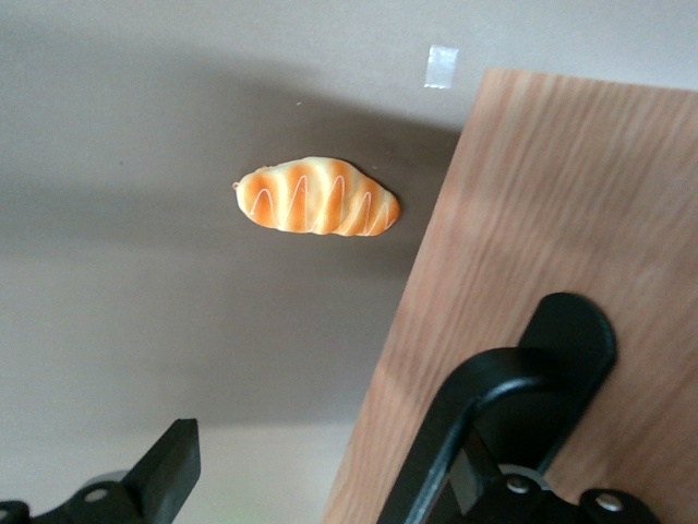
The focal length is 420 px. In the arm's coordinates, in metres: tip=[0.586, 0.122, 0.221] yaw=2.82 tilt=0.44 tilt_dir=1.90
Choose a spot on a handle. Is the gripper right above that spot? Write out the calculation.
Handle: pixel (550, 349)
Spot straight below the gripper: (264, 219)
Gap right in the image ≈ 0.065 m
Gap up in the image ≈ 0.041 m, after correcting for the viewing angle (in raw pixels, the point is below the landing spot)
Image right, in the arm's axes = (cos(yaw), sin(yaw)) = (cos(2.82), sin(2.82)) = (-0.949, 0.316)
Image up, in the arm's axes = (-sin(yaw), cos(yaw)) = (-0.316, -0.949)
Move = gap right × image right + gap up × image up = 0.065 × (-0.949, 0.316) + 0.041 × (-0.316, -0.949) = (-0.075, -0.018) m
Target = tip + move = (0.586, 0.122) + (-0.075, -0.018) = (0.511, 0.104) m
Distance to move = √((-0.075)² + (-0.018)²) = 0.077 m
Lined up (within 0.02 m)? 0.077 ≥ 0.02, so no
